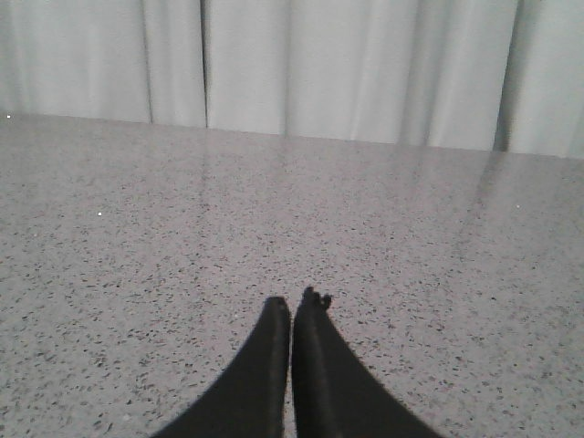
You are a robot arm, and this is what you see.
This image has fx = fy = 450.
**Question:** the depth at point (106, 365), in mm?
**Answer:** 215

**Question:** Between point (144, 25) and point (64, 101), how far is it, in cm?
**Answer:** 14.5

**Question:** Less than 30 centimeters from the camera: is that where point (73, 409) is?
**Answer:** yes

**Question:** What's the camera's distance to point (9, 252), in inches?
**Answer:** 11.6

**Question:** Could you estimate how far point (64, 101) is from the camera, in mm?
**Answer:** 574

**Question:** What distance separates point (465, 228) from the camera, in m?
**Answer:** 0.392

